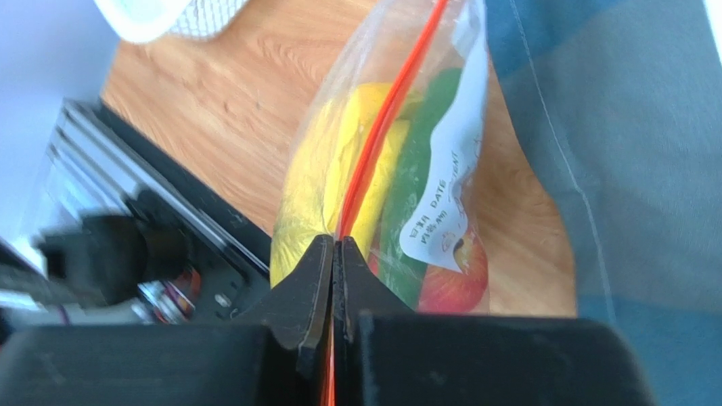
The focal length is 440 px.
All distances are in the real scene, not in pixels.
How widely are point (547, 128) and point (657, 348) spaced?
125 mm

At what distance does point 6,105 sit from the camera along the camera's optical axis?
541 millimetres

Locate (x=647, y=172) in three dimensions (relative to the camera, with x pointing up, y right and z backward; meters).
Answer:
(0.014, 0.126, -0.199)

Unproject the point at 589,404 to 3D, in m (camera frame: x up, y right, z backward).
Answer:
(-0.014, 0.016, -0.031)

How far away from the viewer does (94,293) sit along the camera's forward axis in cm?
35.5

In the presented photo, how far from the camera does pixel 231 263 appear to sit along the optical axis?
456 millimetres

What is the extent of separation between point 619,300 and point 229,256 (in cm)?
35.4

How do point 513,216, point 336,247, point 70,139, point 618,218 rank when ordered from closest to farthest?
1. point 336,247
2. point 618,218
3. point 513,216
4. point 70,139

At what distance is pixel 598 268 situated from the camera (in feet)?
0.84

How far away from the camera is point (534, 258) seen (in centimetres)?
33.3

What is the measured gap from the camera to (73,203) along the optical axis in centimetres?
59.0

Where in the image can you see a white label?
(444, 199)

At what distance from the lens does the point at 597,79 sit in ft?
0.69

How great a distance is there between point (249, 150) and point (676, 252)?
0.37 m

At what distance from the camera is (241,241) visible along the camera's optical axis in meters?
0.46

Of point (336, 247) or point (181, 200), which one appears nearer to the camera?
point (336, 247)

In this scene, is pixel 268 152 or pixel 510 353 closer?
pixel 510 353

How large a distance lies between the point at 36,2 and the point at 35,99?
0.13m
